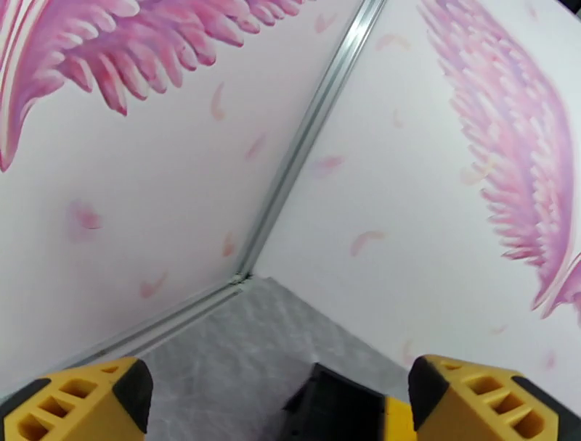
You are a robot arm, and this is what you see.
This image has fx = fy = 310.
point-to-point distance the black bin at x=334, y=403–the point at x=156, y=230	13.5 inches
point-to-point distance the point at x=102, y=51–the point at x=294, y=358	19.3 inches
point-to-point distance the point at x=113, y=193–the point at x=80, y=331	7.8 inches
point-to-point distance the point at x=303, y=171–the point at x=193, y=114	12.5 inches
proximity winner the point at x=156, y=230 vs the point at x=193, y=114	the point at x=193, y=114
